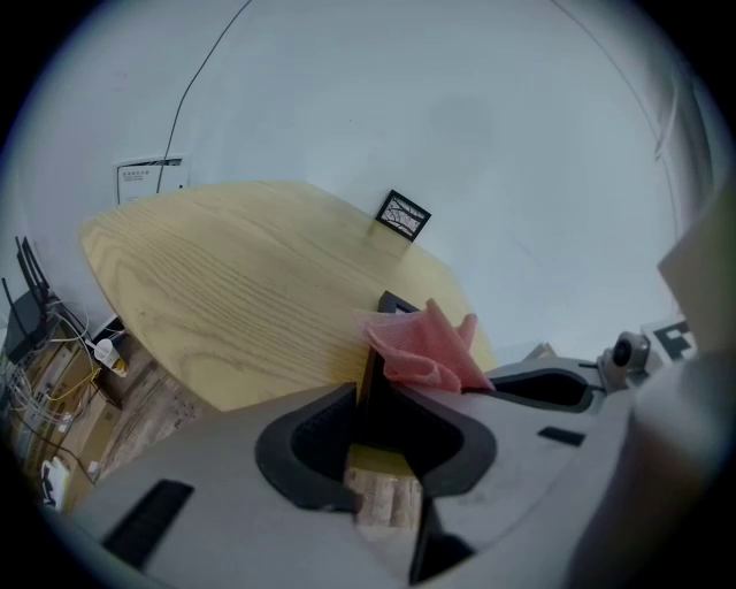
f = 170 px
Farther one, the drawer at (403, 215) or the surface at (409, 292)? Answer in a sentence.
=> This photo doesn't show any drawer.
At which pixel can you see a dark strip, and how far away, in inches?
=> (370, 380), 4.6 inches
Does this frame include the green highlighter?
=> no
